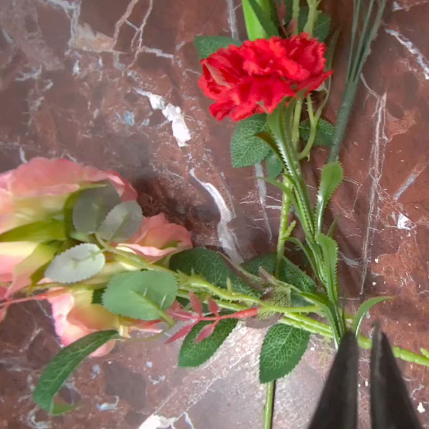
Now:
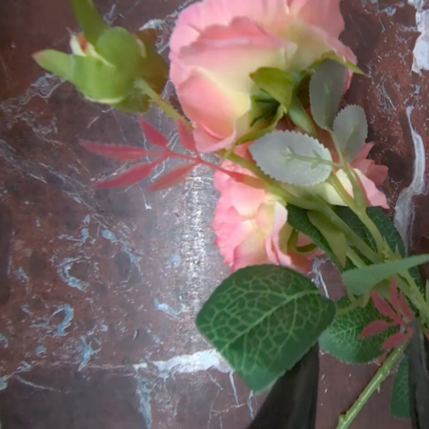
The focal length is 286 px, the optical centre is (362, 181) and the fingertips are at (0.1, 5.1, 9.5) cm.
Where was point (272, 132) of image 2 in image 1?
[58, 257]
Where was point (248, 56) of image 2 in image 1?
out of view
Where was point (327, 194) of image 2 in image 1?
[125, 267]
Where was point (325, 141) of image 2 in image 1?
[93, 240]
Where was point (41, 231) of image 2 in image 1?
[6, 404]
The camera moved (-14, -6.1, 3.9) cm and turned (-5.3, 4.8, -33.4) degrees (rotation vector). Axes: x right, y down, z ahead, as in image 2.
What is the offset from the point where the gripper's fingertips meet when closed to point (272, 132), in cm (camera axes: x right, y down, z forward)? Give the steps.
Match in image 1: (58, 257)
Lens distortion: small
With the camera's turn undone = (58, 257) rotated by (5.3, -4.8, 33.4) degrees = (17, 31)
Parallax in x = 17 - 272 = -255 px
Pixels from centre = 17 - 362 = -345 px
Depth = (focal length * move right - pixels from centre * move ahead) / parallax = (286 * (-14) - (-345) * 3.9) / (-255) = (-4004 - (-1345.5)) / (-255) = -2658.5 / (-255) = 10.4 cm
Right of the camera ≈ -3.3 cm
Down from the camera ≈ -1.6 cm
From the fingertips = (right, down, depth) - fingertips = (-3.3, -1.6, 10.4) - (0.1, 5.1, 9.5) = (-3.4, -6.7, 0.9) cm
Between the fingers? no
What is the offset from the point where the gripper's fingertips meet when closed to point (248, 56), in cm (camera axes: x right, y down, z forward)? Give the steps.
Match in image 1: out of view, so can't triangulate
Estimated depth ≈ 8.8 cm
Right of the camera ≈ -3.5 cm
Down from the camera ≈ -3.6 cm
From the fingertips = (right, down, depth) - fingertips = (-3.5, -3.6, 8.8) - (0.1, 5.1, 9.5) = (-3.6, -8.7, -0.7) cm
Between the fingers? no
